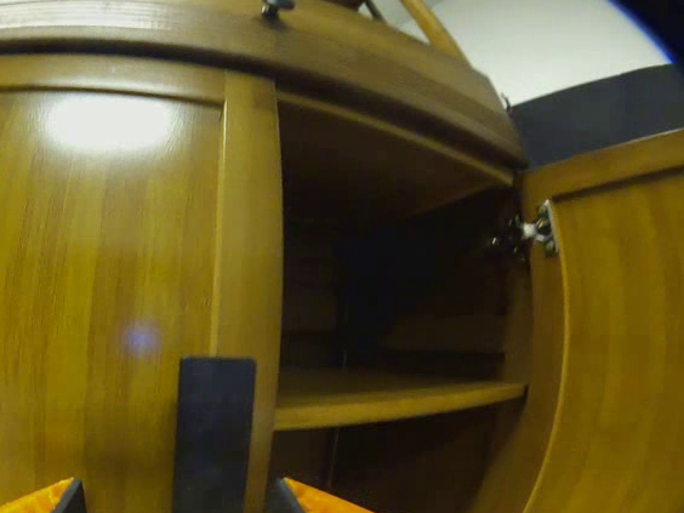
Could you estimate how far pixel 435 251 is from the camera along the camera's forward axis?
0.432 metres

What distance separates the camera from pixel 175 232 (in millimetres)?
151

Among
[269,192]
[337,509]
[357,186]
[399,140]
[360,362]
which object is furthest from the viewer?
[360,362]

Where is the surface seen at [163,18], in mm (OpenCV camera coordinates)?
(-81, -165, 173)

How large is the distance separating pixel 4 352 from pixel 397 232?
0.452 metres

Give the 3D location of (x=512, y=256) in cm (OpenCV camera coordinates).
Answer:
(16.1, -0.6, 33.6)

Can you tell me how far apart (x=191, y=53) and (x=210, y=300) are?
0.509 ft

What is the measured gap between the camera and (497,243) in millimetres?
352

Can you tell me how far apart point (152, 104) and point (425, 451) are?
43.4cm

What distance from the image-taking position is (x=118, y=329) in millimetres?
127

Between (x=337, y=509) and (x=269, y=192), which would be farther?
(x=269, y=192)

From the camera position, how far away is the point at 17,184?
11.5cm

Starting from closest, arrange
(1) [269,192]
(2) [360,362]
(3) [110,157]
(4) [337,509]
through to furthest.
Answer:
(4) [337,509] → (3) [110,157] → (1) [269,192] → (2) [360,362]

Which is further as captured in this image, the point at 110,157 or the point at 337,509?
the point at 110,157

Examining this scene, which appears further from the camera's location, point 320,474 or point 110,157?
point 320,474

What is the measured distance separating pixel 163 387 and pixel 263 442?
0.052 meters

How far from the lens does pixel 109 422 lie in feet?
0.381

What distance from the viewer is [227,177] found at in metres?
0.170

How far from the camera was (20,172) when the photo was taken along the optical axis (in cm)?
11.6

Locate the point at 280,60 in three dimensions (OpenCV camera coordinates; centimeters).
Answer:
(-2.3, -13.3, 20.5)

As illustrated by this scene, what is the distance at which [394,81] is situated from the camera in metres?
0.259

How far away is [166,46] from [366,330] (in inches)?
17.56

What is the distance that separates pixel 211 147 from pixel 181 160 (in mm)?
18
